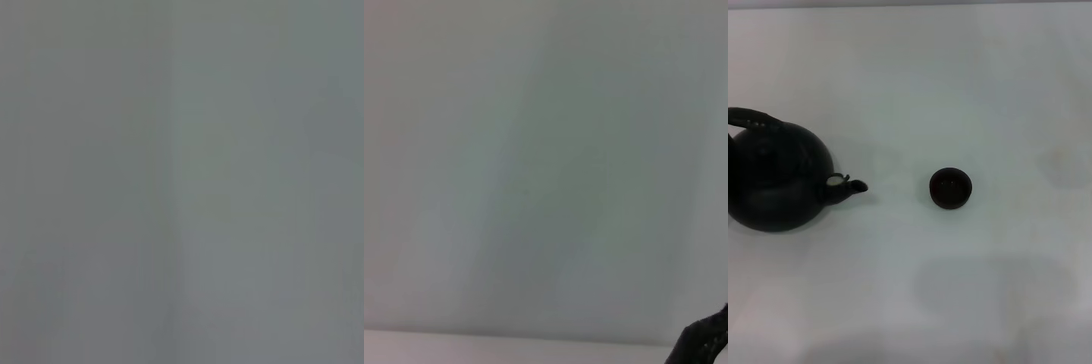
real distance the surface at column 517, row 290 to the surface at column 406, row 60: 27.2 centimeters
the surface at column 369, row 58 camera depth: 42.4 centimeters
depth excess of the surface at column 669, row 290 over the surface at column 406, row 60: 18.0 centimeters
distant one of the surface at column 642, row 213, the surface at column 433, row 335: The surface at column 642, row 213
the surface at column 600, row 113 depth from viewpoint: 52.6 centimeters
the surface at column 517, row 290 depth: 52.6 centimeters
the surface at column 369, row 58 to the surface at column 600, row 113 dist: 24.8 centimeters
